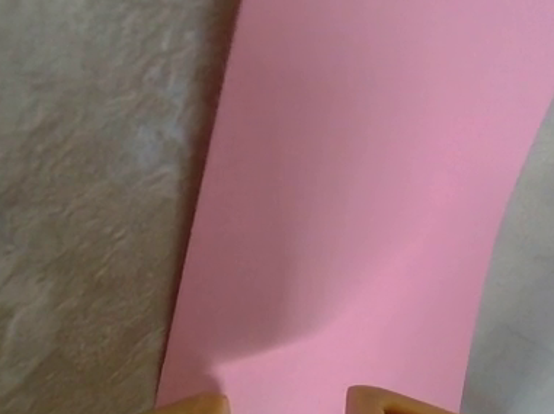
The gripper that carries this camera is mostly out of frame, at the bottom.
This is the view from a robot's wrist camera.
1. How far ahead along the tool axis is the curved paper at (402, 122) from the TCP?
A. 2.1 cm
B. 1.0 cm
A
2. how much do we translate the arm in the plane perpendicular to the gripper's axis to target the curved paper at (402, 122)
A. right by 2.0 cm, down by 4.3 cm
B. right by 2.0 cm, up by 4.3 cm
B
